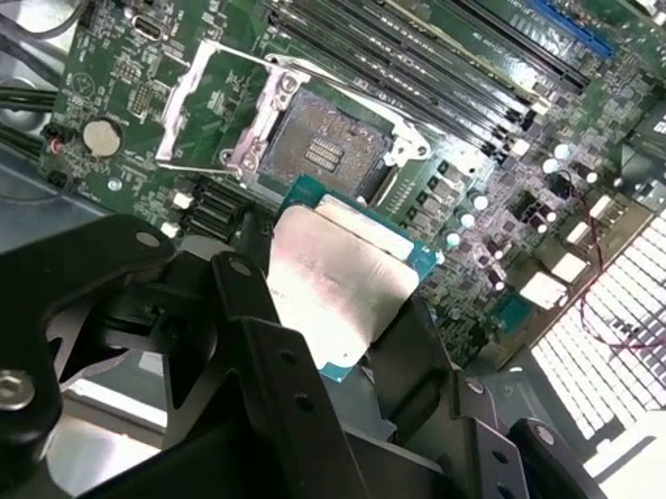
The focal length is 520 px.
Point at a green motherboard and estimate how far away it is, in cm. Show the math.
Position in the image: (472, 120)
Endpoints: (51, 181), (613, 181)
Size in pixels = 613 - 51 = 562 px
Real size ≈ 32.3 cm
Distance from the camera = focal length · real size / size in pixels = 520 · 32.3 / 562 = 29.9 cm
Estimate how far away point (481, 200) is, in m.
0.296
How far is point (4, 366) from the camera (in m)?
0.067
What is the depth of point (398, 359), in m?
0.146
